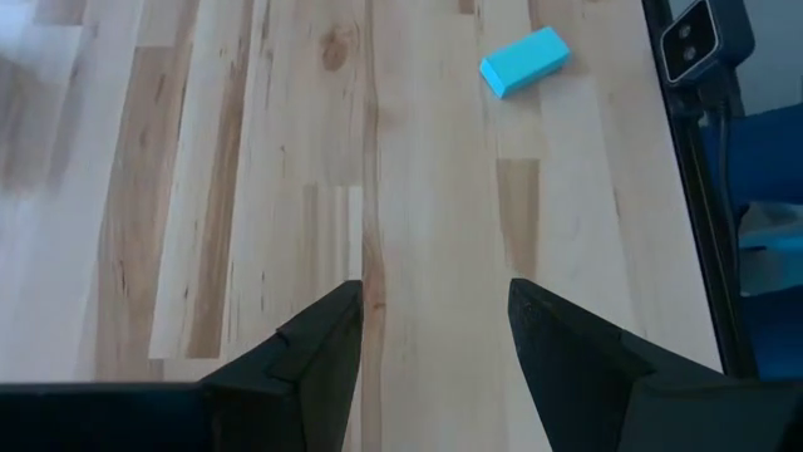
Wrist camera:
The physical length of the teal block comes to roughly 0.06 m.
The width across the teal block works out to 0.03 m.
